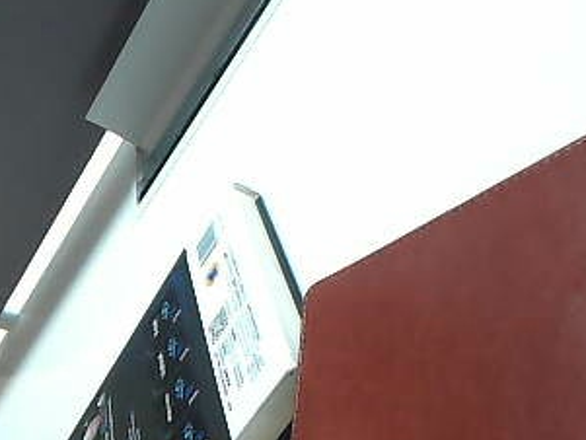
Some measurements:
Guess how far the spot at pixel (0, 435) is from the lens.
Approximately 852 millimetres.
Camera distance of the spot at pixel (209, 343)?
Approximately 461 millimetres.
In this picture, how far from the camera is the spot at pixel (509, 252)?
Approximately 296 millimetres.
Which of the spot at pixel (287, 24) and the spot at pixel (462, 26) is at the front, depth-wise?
The spot at pixel (462, 26).
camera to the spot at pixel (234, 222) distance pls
Approximately 494 millimetres.
